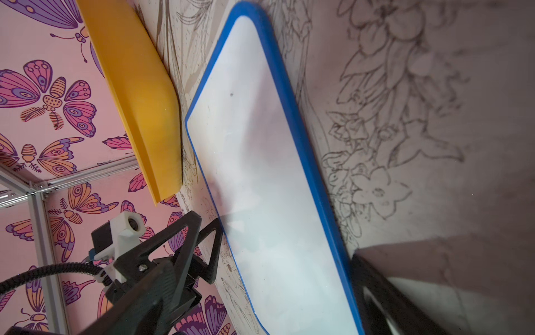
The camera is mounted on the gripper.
The blue-framed whiteboard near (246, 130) is on the left or the right of the end effector? Answer: Left
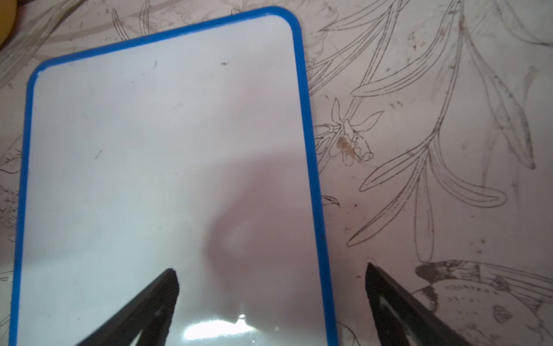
The blue-framed whiteboard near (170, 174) is on the left or the right of the end effector? Answer: Left
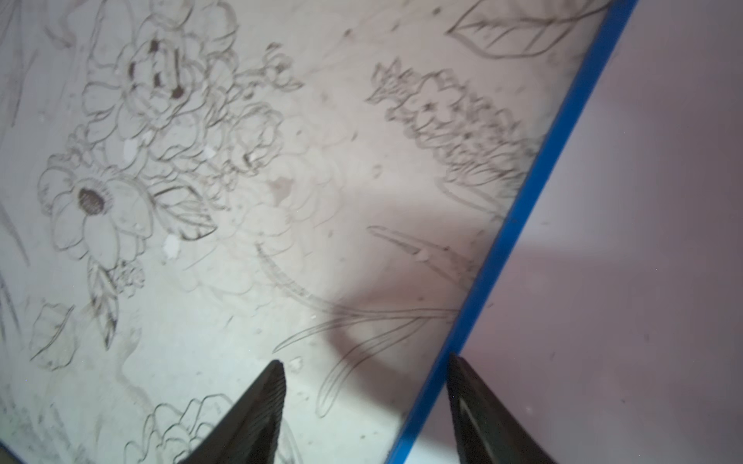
The blue-framed whiteboard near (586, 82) is on the left or the right of the end effector? Answer: Right
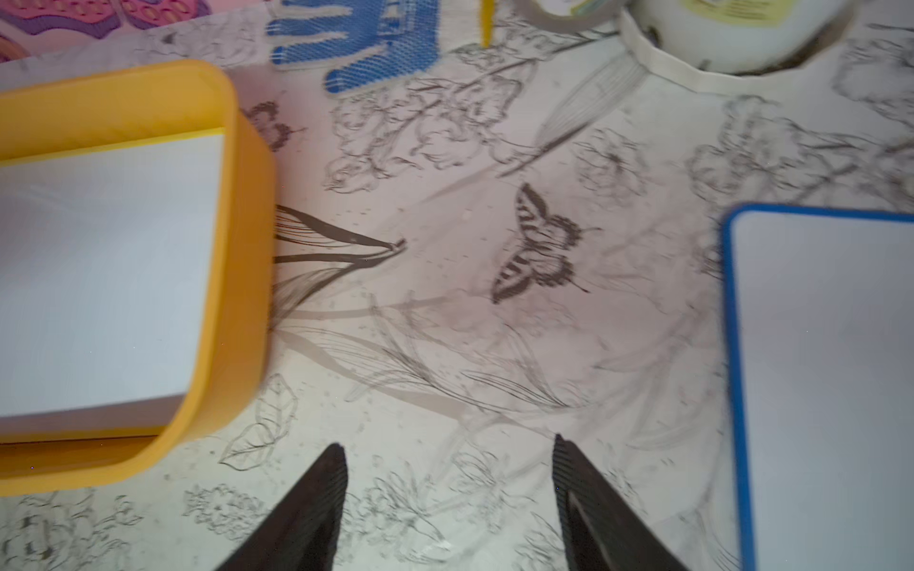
The yellow strip near (185, 137) is on the left or the right of the end effector? Answer: Left
